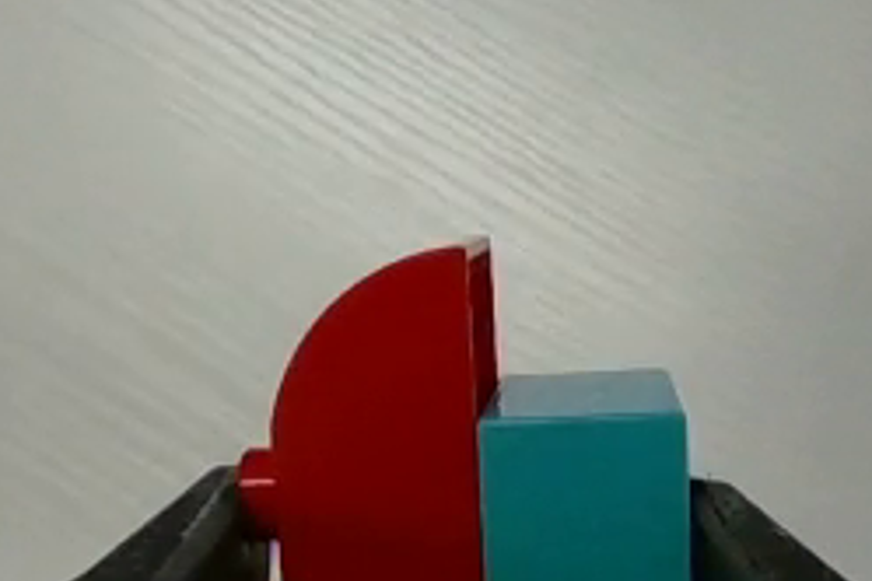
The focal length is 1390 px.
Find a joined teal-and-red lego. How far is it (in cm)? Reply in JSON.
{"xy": [586, 449], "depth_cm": 12.4}
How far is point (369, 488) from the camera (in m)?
0.128
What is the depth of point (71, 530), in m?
0.264
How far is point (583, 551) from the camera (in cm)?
12.5
